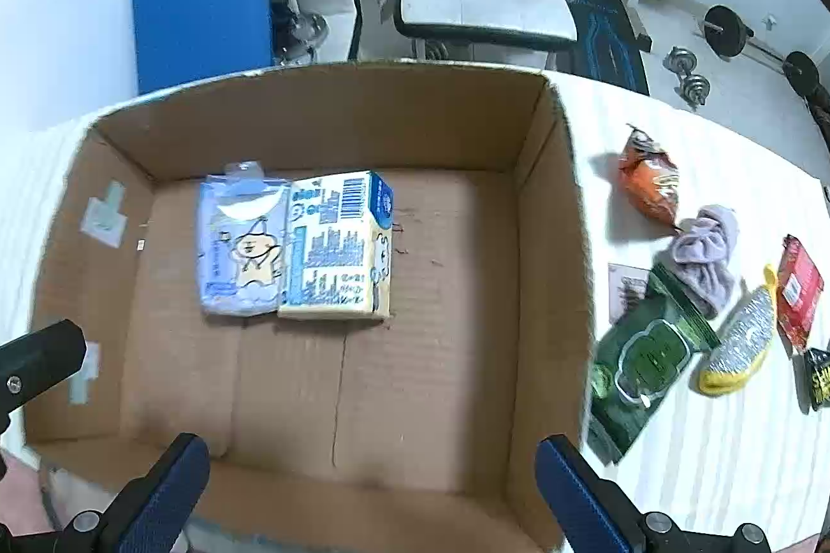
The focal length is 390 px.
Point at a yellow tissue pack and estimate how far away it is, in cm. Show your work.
Position in the image: (338, 248)
Edge pixels: (333, 318), (339, 174)
Size in pixels = √((339 - 333)² + (318 - 174)²) = 144 px
Physical size ≈ 9.8 cm
Distance = focal length · physical size / size in pixels = 390 · 9.8 / 144 = 26.5 cm
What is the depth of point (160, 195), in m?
0.323
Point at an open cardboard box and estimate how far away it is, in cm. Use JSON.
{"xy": [551, 248], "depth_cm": 20.7}
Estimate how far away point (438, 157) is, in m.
0.277
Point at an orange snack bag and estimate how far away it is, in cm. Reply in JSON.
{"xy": [650, 181], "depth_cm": 23.8}
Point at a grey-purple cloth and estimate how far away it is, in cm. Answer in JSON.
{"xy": [706, 256], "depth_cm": 22.8}
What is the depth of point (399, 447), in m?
0.270
